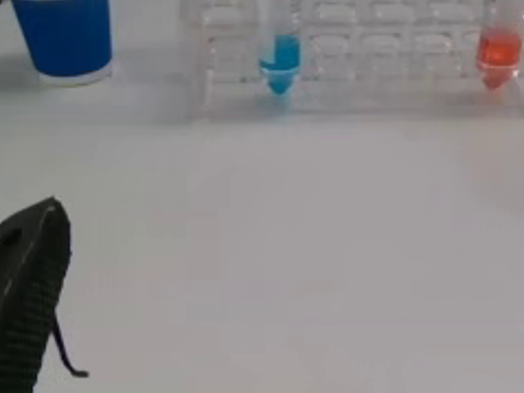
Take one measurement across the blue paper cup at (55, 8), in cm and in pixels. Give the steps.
Real size ≈ 6.4 cm
Opposite edges: (13, 10), (107, 7)
Size in pixels = √((107 − 13)² + (10 − 7)²) = 94 px
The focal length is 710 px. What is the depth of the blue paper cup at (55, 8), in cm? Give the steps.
Distance = focal length × real size / size in pixels = 710 × 6.4 / 94 = 48.3 cm
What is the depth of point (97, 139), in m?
0.467
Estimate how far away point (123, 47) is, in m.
0.572
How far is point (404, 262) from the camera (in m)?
0.371
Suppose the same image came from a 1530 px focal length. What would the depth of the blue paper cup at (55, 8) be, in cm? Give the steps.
Distance = focal length × real size / size in pixels = 1530 × 6.4 / 94 = 104.2 cm
